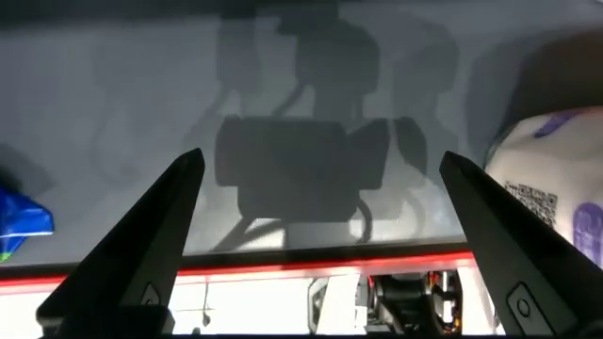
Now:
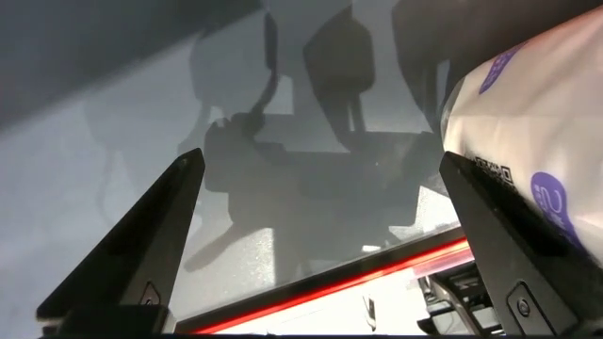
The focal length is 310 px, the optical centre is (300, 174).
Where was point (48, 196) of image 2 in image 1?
[183, 100]
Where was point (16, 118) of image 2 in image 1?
[181, 19]
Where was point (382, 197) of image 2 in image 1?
hidden
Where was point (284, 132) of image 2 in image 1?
[418, 116]
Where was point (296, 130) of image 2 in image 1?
[428, 118]
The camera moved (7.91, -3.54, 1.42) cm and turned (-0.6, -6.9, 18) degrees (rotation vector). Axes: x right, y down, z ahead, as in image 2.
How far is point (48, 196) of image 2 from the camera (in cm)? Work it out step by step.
Same point in image 1: (183, 100)
Lens distortion: small
With the camera's turn undone = (183, 100) rotated by (0.6, 6.9, -18) degrees = (207, 132)
Disparity in x = 207 - 48 = 159 px
Pixels from centre = 207 - 300 = -93 px
Depth = (focal length * move right - pixels from centre * move ahead) / disparity = (310 * 7.91 - (-93) * 1.42) / 159 = (2452.1 - (-132.06)) / 159 = 2584.16 / 159 = 16.3 cm
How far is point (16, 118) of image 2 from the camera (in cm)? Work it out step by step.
Same point in image 1: (181, 19)
Lens distortion: small
With the camera's turn undone = (181, 19) rotated by (0.6, 6.9, -18) degrees = (181, 59)
Disparity in x = 181 - 16 = 165 px
Pixels from centre = 181 - 300 = -119 px
Depth = (focal length * move right - pixels from centre * move ahead) / disparity = (310 * 7.91 - (-119) * 1.42) / 165 = (2452.1 - (-168.98)) / 165 = 2621.08 / 165 = 15.9 cm
